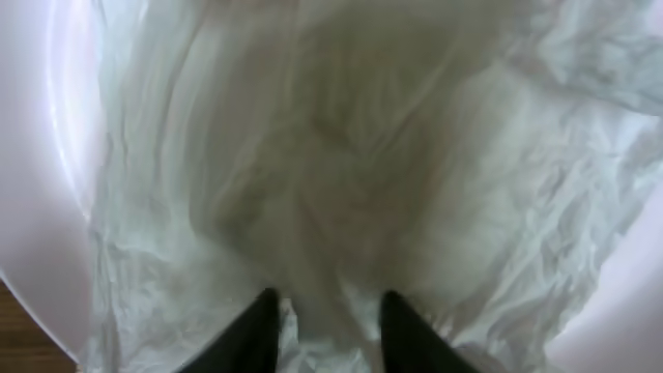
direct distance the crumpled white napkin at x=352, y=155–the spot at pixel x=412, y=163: 17 millimetres
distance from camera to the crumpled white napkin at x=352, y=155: 93 millimetres
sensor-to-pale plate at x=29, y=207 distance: 94 millimetres
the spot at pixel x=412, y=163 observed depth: 93 millimetres
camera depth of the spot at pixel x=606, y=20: 77 millimetres
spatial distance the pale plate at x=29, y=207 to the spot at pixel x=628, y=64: 160 millimetres
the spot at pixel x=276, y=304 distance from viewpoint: 90 millimetres
